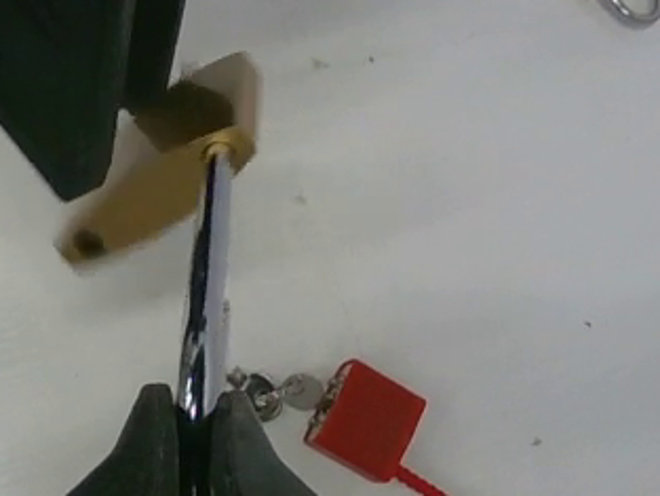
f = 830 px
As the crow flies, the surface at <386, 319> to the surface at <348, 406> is 0.05 m.
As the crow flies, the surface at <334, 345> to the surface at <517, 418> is 0.08 m.
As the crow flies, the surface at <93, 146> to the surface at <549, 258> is 0.23 m.
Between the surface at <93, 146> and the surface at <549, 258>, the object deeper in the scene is the surface at <549, 258>.
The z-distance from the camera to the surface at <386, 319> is 0.32 m.
